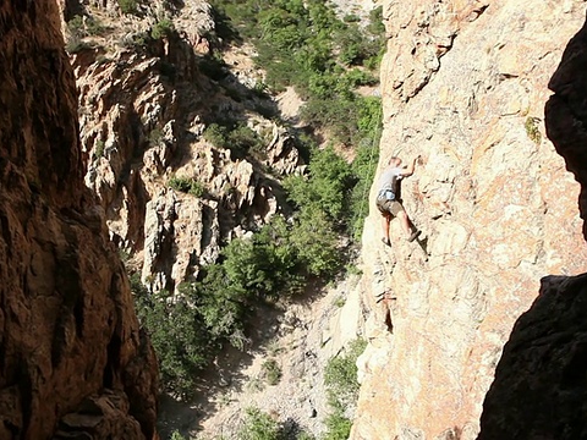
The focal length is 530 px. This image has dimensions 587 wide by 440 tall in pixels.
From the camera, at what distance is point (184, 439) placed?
25.3 m

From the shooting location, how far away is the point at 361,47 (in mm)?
46341

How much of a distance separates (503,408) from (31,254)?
5.92m

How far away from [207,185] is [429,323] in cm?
2283

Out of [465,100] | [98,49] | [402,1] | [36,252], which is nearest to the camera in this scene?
[36,252]

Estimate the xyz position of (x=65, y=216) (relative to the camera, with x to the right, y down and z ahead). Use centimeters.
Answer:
(-369, -5, 852)

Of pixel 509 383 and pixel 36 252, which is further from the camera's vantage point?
pixel 36 252

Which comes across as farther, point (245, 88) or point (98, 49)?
point (245, 88)

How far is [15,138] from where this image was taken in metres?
7.54

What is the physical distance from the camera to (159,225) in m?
30.4

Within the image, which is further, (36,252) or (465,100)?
(465,100)

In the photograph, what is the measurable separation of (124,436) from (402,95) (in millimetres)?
10927

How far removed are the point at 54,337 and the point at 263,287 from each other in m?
24.8

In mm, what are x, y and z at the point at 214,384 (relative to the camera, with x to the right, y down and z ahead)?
(-4305, 8973, 28761)

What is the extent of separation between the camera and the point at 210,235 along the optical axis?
31.6 m

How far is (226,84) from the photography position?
41538 millimetres

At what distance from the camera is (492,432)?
14.2 ft

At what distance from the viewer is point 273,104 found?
43.4 metres

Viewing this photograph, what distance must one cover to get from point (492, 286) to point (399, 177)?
4.12 metres

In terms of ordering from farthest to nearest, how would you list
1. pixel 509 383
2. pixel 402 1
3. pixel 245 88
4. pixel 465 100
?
1. pixel 245 88
2. pixel 402 1
3. pixel 465 100
4. pixel 509 383

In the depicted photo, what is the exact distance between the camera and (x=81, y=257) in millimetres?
7677

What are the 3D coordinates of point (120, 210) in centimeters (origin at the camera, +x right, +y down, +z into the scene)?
(-1008, -53, 3069)

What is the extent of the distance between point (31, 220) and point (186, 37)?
37.5 metres
